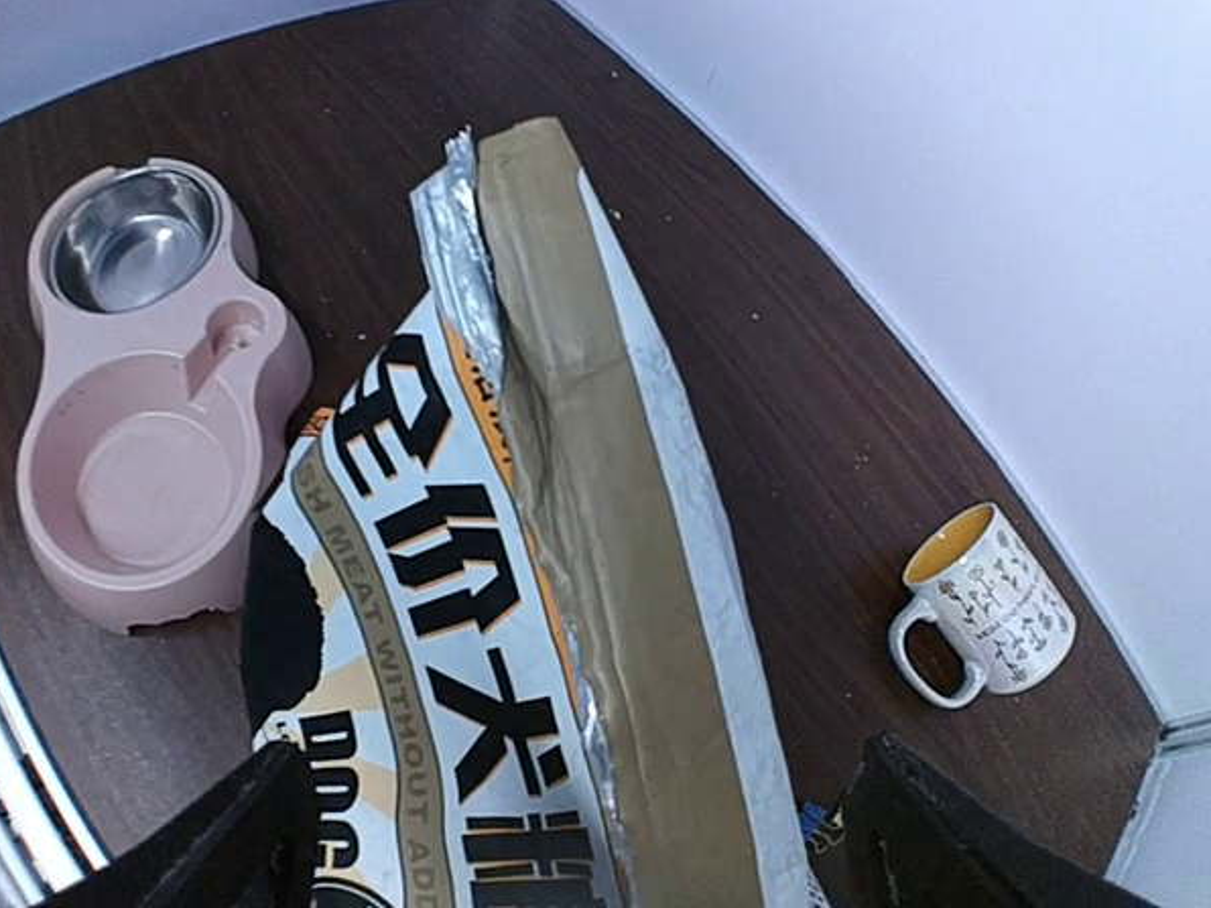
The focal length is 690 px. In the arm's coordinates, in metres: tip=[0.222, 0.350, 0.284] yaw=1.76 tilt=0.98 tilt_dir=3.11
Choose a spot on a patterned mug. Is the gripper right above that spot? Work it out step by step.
Patterned mug: at (978, 584)
Going straight down, the gripper lands at: (481, 782)
Gap right in the picture ~ 0.338 m
Gap up in the picture ~ 0.098 m
Picture right, in the arm's axes = (cos(yaw), sin(yaw)) = (cos(1.76), sin(1.76)) = (-0.188, 0.982)
Picture up, in the arm's axes = (-sin(yaw), cos(yaw)) = (-0.982, -0.188)
Move = gap right * picture right + gap up * picture up = 0.338 * (-0.188, 0.982) + 0.098 * (-0.982, -0.188) = (-0.160, 0.313) m
Goal = tip + move = (0.222, 0.350) + (-0.160, 0.313) = (0.062, 0.663) m
Distance to move = sqrt((-0.160)**2 + 0.313**2) = 0.352 m
Lined up (within 0.02 m)? 0.352 >= 0.02, so no
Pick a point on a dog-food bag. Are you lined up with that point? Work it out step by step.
Dog-food bag: at (500, 642)
Going straight down, the gripper lands at: (481, 782)
Gap right in the picture ~ 0.002 m
Gap up in the picture ~ 0.036 m
Picture right, in the arm's axes = (cos(yaw), sin(yaw)) = (cos(1.76), sin(1.76)) = (-0.188, 0.982)
Picture up, in the arm's axes = (-sin(yaw), cos(yaw)) = (-0.982, -0.188)
Move = gap right * picture right + gap up * picture up = 0.002 * (-0.188, 0.982) + 0.036 * (-0.982, -0.188) = (-0.036, -0.005) m
Goal = tip + move = (0.222, 0.350) + (-0.036, -0.005) = (0.186, 0.345) m
Distance to move = sqrt((-0.036)**2 + (-0.005)**2) = 0.036 m
Lined up (within 0.02 m)? 0.036 >= 0.02, so no
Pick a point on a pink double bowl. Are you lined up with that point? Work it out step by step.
Pink double bowl: at (175, 360)
Going straight down, the gripper lands at: (481, 782)
Gap right in the picture ~ -0.156 m
Gap up in the picture ~ 0.197 m
Picture right, in the arm's axes = (cos(yaw), sin(yaw)) = (cos(1.76), sin(1.76)) = (-0.188, 0.982)
Picture up, in the arm's axes = (-sin(yaw), cos(yaw)) = (-0.982, -0.188)
Move = gap right * picture right + gap up * picture up = -0.156 * (-0.188, 0.982) + 0.197 * (-0.982, -0.188) = (-0.164, -0.190) m
Goal = tip + move = (0.222, 0.350) + (-0.164, -0.190) = (0.058, 0.160) m
Distance to move = sqrt((-0.164)**2 + (-0.190)**2) = 0.251 m
Lined up (within 0.02 m)? 0.251 >= 0.02, so no
